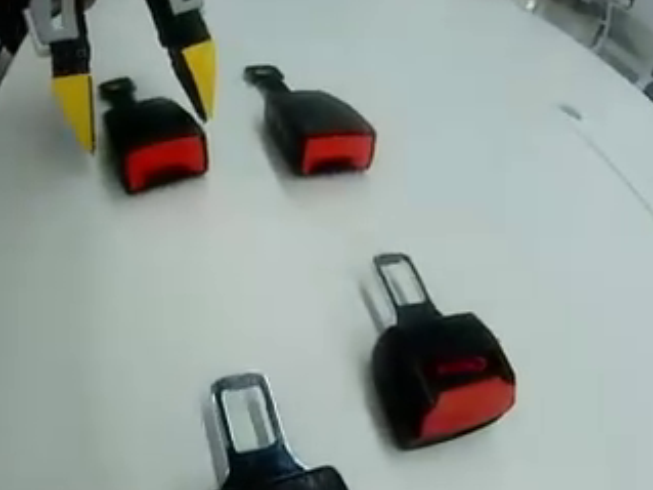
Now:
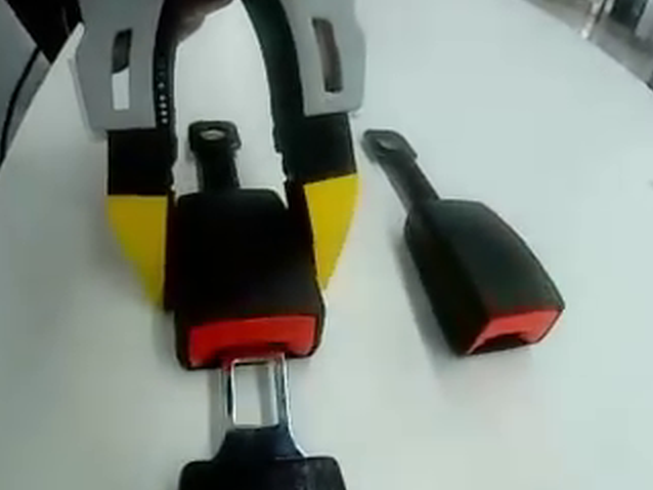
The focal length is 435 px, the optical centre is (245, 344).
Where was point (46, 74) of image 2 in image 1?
[9, 64]
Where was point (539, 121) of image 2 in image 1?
[405, 53]
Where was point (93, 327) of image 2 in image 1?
[46, 197]
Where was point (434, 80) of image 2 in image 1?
[310, 35]
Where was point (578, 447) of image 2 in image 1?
[413, 243]
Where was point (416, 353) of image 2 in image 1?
[263, 187]
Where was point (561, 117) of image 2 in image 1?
[432, 49]
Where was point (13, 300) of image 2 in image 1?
out of view
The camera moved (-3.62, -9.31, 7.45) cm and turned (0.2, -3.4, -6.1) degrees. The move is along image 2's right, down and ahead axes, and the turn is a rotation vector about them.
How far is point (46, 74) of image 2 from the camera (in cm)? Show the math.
Same point in image 1: (9, 64)
Lens distortion: too large to triangulate
Depth by eye ≈ 28.8 cm
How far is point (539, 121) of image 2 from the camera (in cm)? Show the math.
Same point in image 1: (405, 53)
Lens distortion: too large to triangulate
Depth by eye ≈ 28.5 cm
